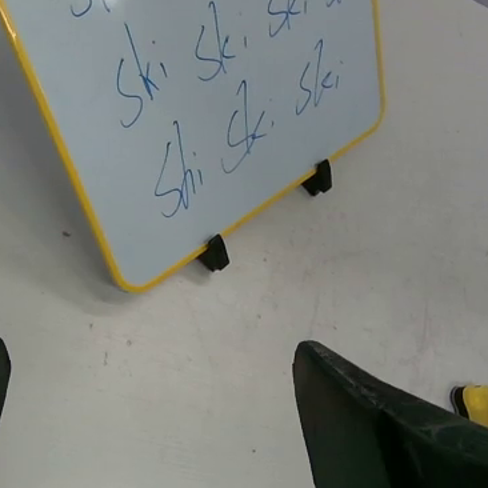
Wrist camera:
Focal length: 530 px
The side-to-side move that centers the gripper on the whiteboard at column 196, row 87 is 25 millimeters right.
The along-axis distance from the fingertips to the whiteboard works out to 289 millimeters.
